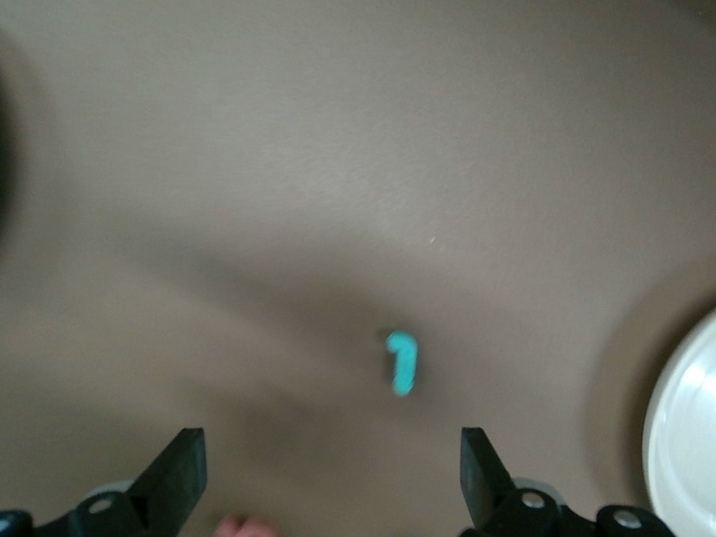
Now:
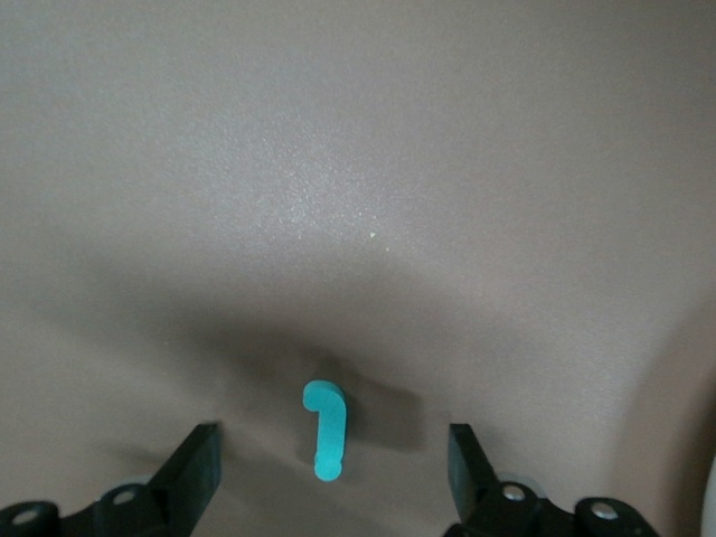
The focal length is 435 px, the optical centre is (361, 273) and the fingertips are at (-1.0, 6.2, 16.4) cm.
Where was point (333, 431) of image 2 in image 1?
[406, 365]
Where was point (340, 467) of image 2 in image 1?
[411, 386]
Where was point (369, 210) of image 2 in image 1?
[431, 223]
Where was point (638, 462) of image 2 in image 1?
[606, 386]
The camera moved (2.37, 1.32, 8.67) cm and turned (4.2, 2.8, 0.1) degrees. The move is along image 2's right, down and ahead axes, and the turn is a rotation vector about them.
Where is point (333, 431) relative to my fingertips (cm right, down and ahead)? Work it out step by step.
Same point in image 1: (406, 365)
Lens distortion: small
Without the rotation = (406, 365) rotated by (-4.2, -2.8, -0.1) degrees = (385, 398)
Parallax in x = 385 - 333 = 52 px
Pixels from centre = 385 - 361 = 24 px
Depth = (focal length * move right - pixels from centre * move ahead) / parallax = (435 * 2.37 - 24 * 8.67) / 52 = (1030.95 - 208.08) / 52 = 822.87 / 52 = 15.8 cm
Right of the camera = (x - centre x) * depth / focal length = (333 - 361) * 15.8 / 435 = -1.0 cm
Down from the camera = (y - centre y) * depth / focal length = (431 - 273) * 15.8 / 435 = 5.7 cm
From the fingertips = (right, down, depth) - fingertips = (-1.0, 5.7, 15.8) - (-1.0, 6.2, 16.4) = (0.0, -0.5, -0.6) cm
Would the fingertips close on that exact spot? yes
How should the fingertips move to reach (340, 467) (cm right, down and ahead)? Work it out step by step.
Same point in image 1: (411, 386)
Lens distortion: small
Without the rotation = (411, 386) rotated by (-4.2, -2.8, -0.1) degrees = (391, 420)
Parallax in x = 391 - 340 = 51 px
Pixels from centre = 391 - 361 = 30 px
Depth = (focal length * move right - pixels from centre * move ahead) / parallax = (435 * 2.37 - 30 * 8.67) / 51 = (1030.95 - 260.1) / 51 = 770.85 / 51 = 15.1 cm
Right of the camera = (x - centre x) * depth / focal length = (340 - 361) * 15.1 / 435 = -0.7 cm
Down from the camera = (y - centre y) * depth / focal length = (467 - 273) * 15.1 / 435 = 6.7 cm
From the fingertips = (right, down, depth) - fingertips = (-0.7, 6.7, 15.1) - (-1.0, 6.2, 16.4) = (0.3, 0.5, -1.3) cm
Would the fingertips close on that exact spot? yes
